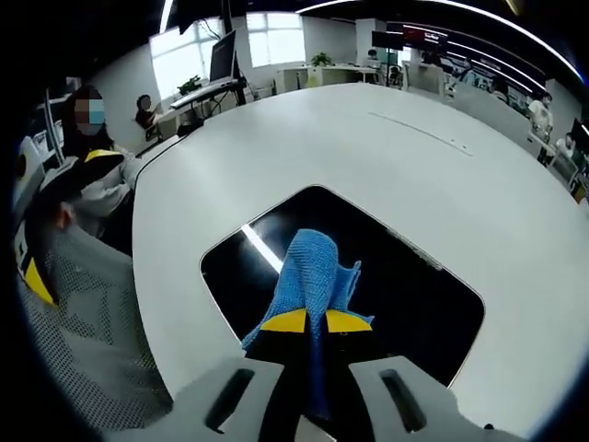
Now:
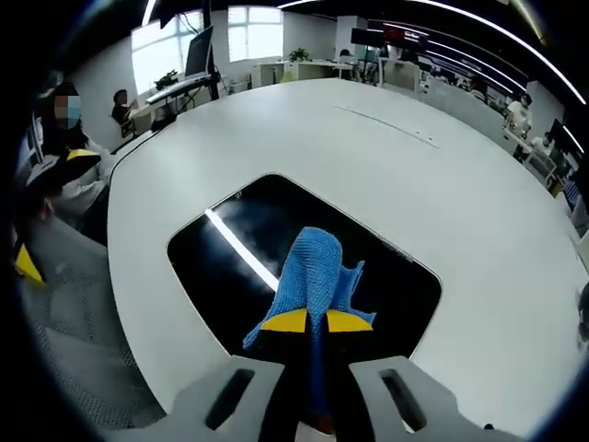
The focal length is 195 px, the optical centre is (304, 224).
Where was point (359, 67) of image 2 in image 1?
[382, 71]
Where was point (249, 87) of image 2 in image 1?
[274, 92]
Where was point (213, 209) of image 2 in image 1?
[251, 224]
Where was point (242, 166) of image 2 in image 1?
[276, 175]
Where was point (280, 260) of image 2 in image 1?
hidden
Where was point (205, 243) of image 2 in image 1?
[241, 258]
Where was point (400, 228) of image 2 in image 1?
[439, 244]
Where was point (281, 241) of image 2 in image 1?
hidden
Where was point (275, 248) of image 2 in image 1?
hidden
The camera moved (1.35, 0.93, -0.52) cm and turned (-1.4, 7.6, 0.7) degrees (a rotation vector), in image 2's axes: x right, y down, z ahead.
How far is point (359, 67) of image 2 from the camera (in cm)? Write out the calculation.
In image 1: (382, 71)
Lens distortion: too large to triangulate
Estimated depth ≈ 288.4 cm
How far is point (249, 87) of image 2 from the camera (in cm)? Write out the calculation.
In image 1: (274, 92)
Lens distortion: too large to triangulate
Estimated depth ≈ 386.8 cm
